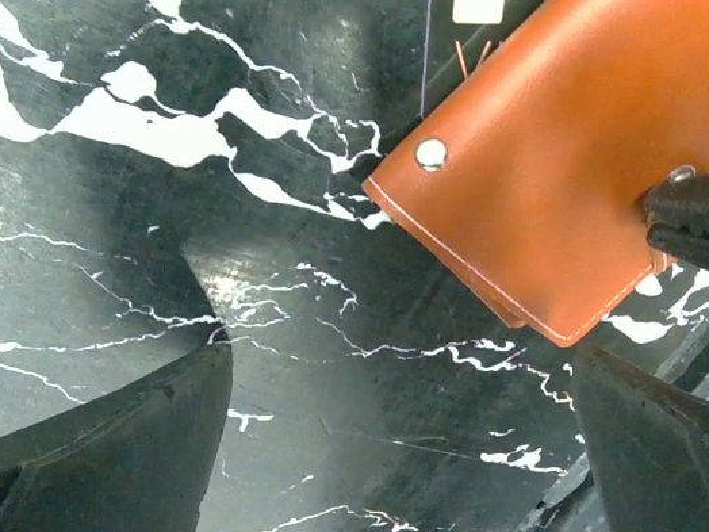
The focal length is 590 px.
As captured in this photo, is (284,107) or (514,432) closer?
(284,107)

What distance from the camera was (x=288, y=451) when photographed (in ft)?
0.58

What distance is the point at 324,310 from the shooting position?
153mm

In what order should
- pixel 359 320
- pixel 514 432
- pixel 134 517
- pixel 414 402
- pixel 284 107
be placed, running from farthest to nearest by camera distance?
1. pixel 514 432
2. pixel 414 402
3. pixel 359 320
4. pixel 284 107
5. pixel 134 517

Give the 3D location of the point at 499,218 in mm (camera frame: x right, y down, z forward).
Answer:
(34, -11, 134)

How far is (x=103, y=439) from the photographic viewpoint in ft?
0.30

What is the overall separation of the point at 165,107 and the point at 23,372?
0.07m

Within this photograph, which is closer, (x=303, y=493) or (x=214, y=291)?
(x=214, y=291)

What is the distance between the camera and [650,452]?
96mm

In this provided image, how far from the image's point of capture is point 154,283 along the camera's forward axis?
0.14m

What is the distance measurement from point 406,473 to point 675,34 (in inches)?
5.95

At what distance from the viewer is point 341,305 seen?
6.03 inches

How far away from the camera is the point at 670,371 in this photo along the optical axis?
7.96 inches

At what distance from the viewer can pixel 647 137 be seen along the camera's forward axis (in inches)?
5.13

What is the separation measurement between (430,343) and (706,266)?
0.247 feet

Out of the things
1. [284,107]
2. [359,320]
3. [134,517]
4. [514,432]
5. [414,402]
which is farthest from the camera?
[514,432]

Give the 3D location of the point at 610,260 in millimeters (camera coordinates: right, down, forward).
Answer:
(67, -1, 147)

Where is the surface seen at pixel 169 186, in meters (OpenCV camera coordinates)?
(-0.038, -0.017, 0.127)

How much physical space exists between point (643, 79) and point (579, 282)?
0.05 metres

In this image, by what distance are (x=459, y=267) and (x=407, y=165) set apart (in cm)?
2.9

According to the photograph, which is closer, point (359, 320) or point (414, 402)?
point (359, 320)

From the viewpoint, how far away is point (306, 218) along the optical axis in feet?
0.45

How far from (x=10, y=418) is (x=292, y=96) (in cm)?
10.5
